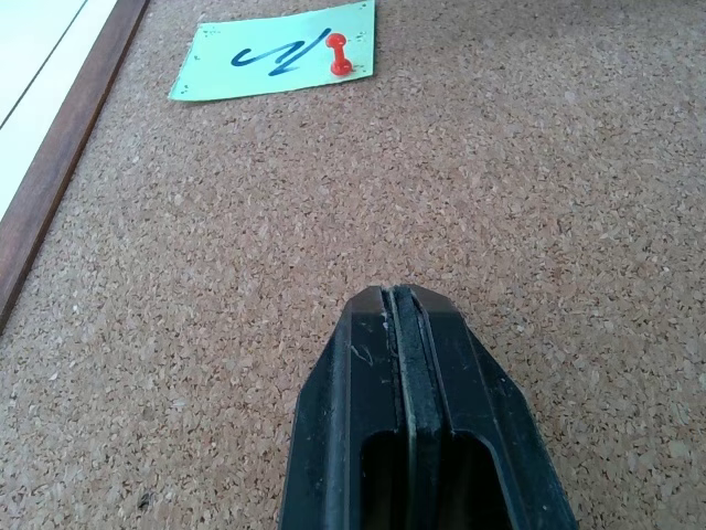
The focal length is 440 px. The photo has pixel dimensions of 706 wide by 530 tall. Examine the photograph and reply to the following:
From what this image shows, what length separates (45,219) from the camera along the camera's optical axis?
5.64 inches

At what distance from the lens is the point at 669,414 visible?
86 mm

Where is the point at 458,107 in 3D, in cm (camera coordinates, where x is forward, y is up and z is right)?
(13.9, 5.1, 3.4)

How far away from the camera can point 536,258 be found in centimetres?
10.8

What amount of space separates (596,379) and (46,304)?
0.147m

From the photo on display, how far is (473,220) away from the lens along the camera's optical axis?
117mm

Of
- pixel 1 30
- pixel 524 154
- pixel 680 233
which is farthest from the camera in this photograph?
pixel 1 30

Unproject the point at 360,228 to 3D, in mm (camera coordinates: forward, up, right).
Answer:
(122, 11, 2)

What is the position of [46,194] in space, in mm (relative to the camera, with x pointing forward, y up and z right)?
(149, 25, -106)

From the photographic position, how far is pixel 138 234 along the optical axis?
0.134 m

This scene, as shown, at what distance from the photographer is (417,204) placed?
122mm

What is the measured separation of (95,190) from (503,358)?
0.462 ft

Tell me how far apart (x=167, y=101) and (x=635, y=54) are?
0.166m

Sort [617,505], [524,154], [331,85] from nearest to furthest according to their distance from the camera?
[617,505] → [524,154] → [331,85]

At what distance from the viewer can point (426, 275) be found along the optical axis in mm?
111

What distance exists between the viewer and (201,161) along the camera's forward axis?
146 mm

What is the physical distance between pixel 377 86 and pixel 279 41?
54 millimetres

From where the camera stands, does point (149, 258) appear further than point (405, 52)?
No

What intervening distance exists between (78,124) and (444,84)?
13.9 cm

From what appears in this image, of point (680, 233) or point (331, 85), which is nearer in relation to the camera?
point (680, 233)

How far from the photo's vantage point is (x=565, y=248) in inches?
4.26

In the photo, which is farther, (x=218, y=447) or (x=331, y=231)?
(x=331, y=231)

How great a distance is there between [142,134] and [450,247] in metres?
0.122
